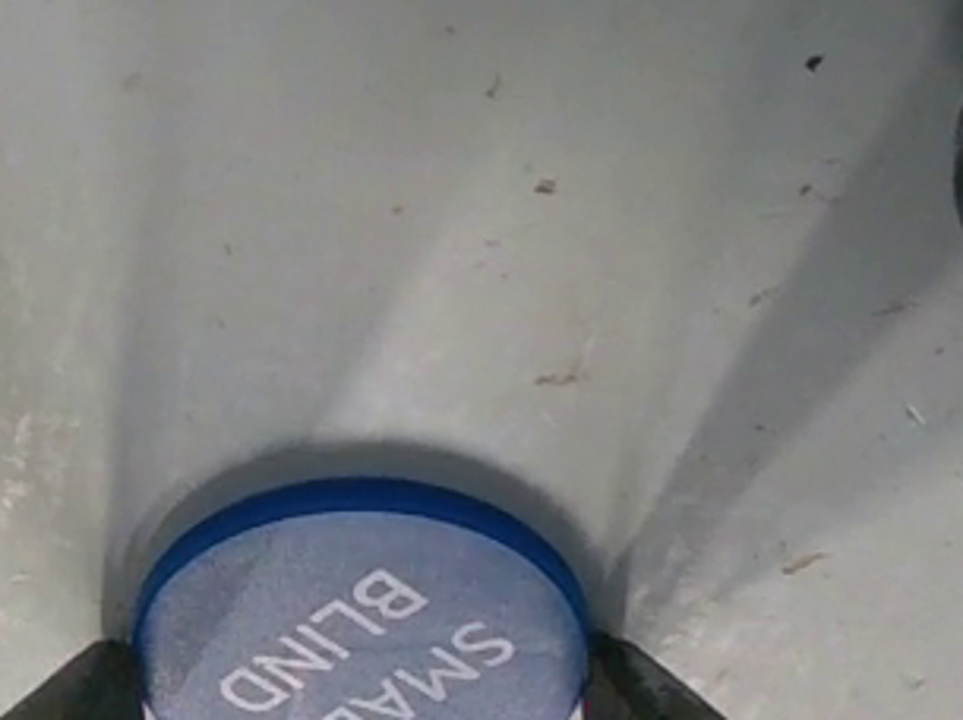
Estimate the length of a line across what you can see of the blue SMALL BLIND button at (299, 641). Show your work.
Actual size ~ 4.7 cm
Edges: (137, 641), (585, 641)
Size in the image = 585 - 137 = 448 px
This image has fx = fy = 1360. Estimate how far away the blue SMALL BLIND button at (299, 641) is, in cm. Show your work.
Distance = focal length * actual size / size in the image = 1360 * 4.7 / 448 = 14.3 cm
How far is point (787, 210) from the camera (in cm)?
11.1
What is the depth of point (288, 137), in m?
0.11
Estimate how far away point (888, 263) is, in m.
0.11
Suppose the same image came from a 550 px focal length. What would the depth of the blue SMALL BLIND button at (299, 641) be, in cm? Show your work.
Distance = focal length * actual size / size in the image = 550 * 4.7 / 448 = 5.8 cm
